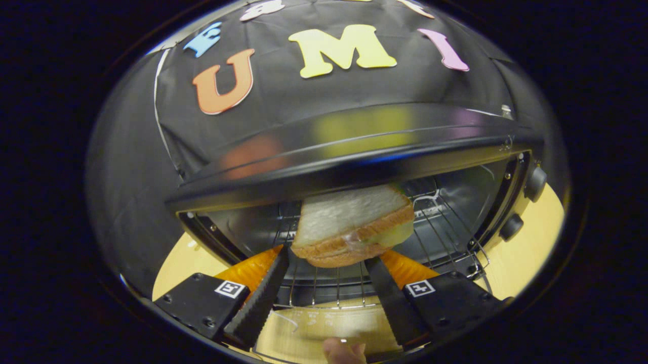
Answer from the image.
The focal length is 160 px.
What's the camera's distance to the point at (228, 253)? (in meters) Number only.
0.11
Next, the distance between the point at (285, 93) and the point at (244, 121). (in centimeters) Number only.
19
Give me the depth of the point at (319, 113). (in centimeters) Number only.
51
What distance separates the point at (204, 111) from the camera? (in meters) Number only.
0.45
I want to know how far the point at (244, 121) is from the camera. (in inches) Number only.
20
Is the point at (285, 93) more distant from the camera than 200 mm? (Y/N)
Y
